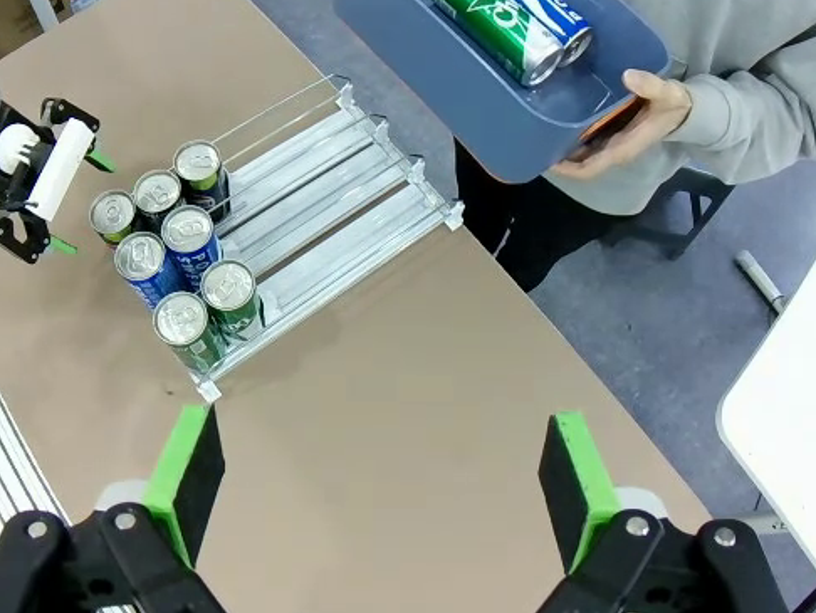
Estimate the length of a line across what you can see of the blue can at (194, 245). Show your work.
True size ≈ 4.8 cm
Edge pixels: (173, 259), (214, 233)
Size in pixels = √((214 - 173)² + (259 - 233)²) = 49 px
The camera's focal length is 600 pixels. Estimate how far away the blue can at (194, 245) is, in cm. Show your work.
Depth = focal length · true size / size in pixels = 600 · 4.8 / 49 = 58.8 cm
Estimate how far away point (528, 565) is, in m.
0.599
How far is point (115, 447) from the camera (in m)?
0.617
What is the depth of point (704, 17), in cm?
49.1
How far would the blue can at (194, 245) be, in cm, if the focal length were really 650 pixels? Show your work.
Depth = focal length · true size / size in pixels = 650 · 4.8 / 49 = 63.7 cm
